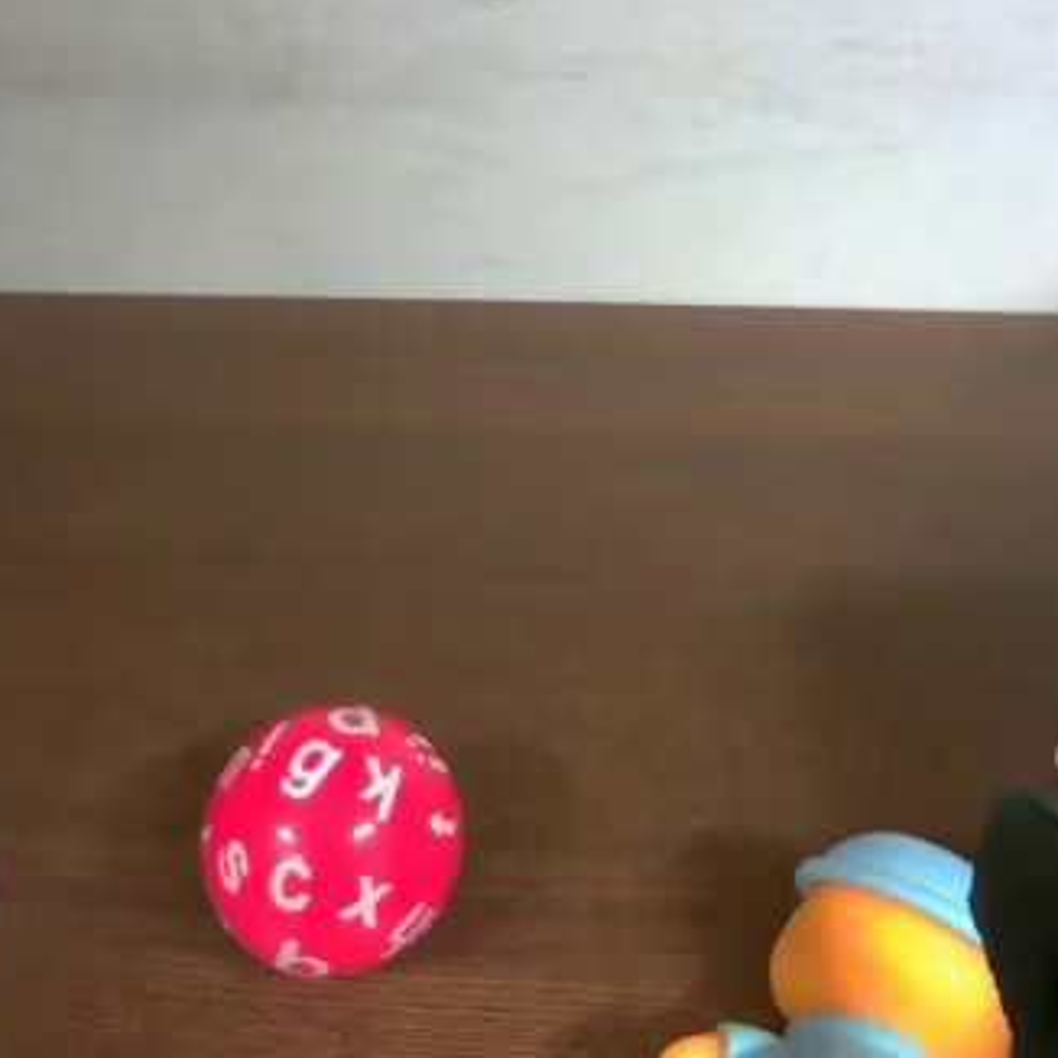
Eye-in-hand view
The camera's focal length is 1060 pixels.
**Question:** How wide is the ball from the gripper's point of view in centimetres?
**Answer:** 6.1 centimeters

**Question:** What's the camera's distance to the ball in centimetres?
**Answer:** 23.9 centimeters

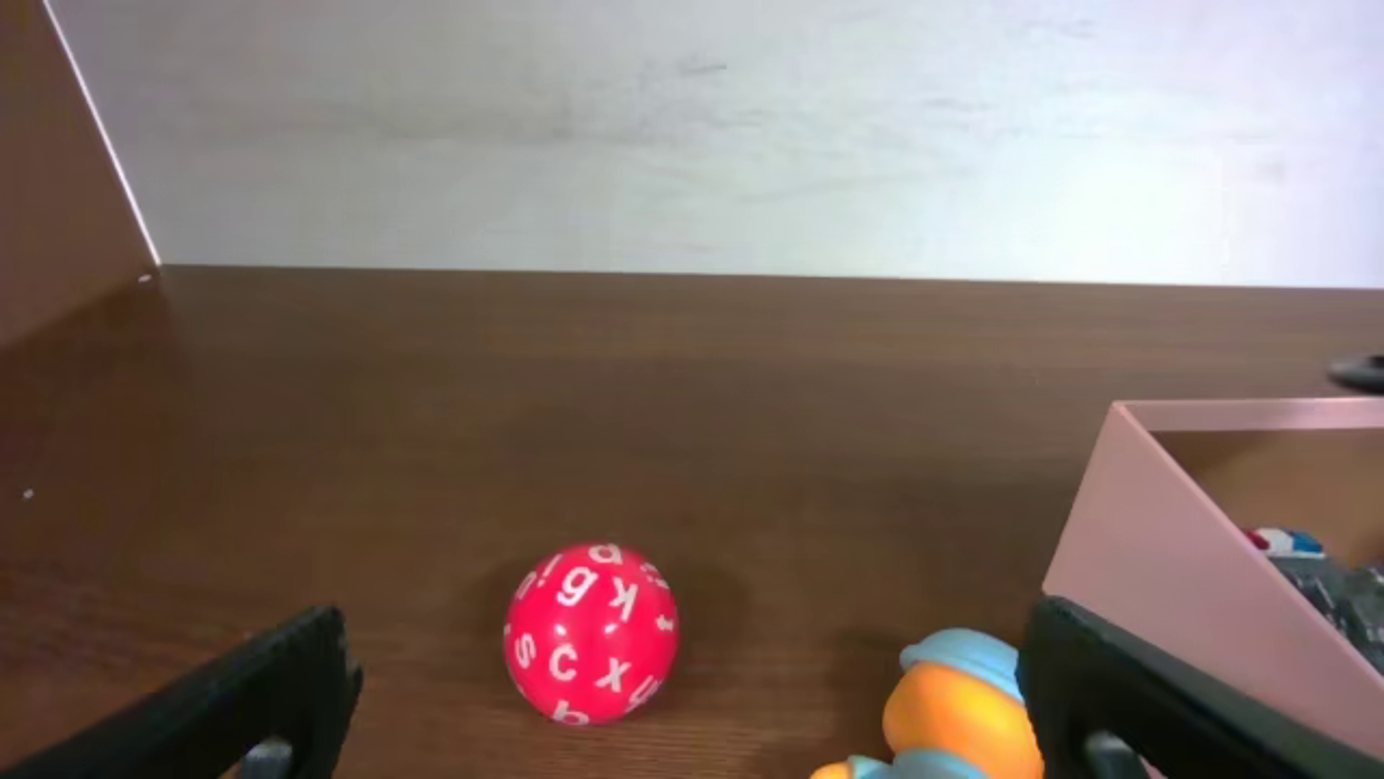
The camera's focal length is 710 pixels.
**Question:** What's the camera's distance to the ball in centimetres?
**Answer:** 23.9 centimeters

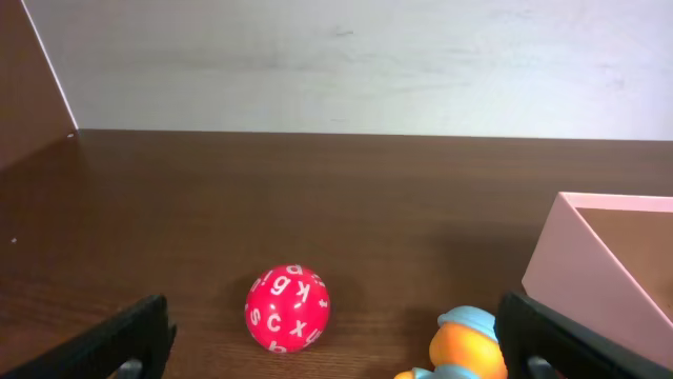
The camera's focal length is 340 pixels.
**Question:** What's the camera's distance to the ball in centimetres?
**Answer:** 23.9 centimeters

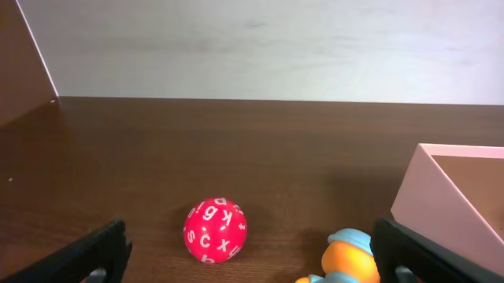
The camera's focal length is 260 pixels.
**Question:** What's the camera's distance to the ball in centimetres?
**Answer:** 23.9 centimeters

